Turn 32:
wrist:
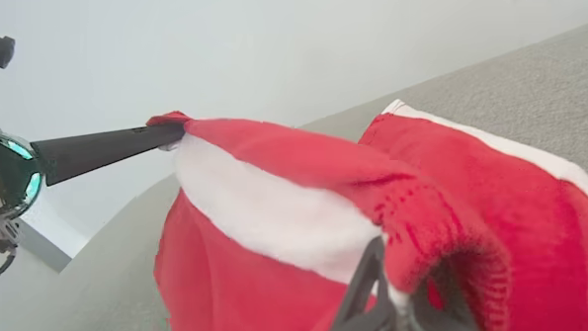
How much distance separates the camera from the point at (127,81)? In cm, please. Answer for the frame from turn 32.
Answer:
88.7 cm.
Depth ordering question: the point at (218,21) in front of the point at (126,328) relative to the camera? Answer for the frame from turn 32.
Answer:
Nope.
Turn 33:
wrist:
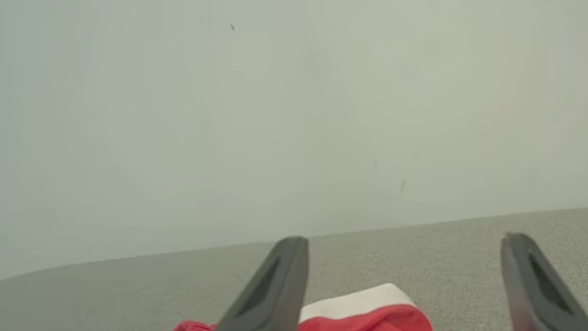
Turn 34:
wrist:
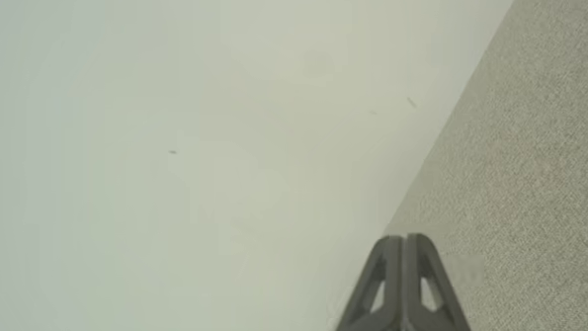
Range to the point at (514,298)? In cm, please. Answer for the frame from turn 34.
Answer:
23.5 cm.
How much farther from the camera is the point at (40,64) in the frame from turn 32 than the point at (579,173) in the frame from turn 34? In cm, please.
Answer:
73.4 cm.
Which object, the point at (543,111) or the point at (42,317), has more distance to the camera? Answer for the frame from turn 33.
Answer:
The point at (543,111).
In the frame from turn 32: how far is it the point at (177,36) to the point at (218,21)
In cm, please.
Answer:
8.0 cm.
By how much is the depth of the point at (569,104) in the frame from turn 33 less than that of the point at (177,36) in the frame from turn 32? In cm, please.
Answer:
20.4 cm.
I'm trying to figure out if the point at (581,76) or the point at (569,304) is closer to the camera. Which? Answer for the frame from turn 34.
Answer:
The point at (569,304).
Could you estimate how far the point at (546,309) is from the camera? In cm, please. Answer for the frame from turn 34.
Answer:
20.6 cm.
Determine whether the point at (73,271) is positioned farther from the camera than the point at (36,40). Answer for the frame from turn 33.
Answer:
Nope.
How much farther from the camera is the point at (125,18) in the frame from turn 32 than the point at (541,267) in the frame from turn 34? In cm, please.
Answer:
58.7 cm.
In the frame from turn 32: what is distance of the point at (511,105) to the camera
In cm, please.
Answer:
30.3 cm.
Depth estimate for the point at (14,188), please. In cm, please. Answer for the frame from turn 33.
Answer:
92.8 cm.
